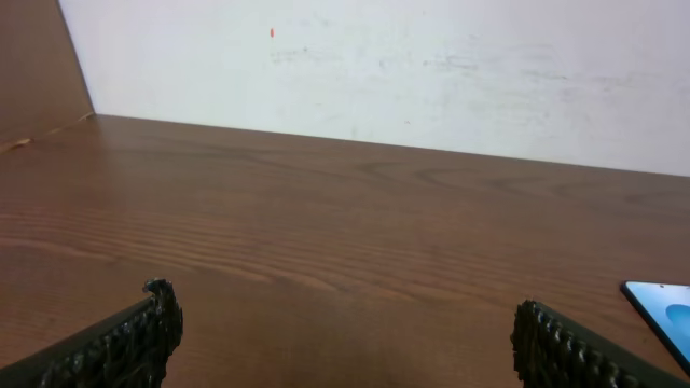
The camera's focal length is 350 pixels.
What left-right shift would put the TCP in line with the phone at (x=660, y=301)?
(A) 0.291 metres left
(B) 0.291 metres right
(B)
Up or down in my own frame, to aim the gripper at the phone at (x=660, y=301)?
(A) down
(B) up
(A)
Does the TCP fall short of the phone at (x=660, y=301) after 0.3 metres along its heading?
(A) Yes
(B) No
(B)
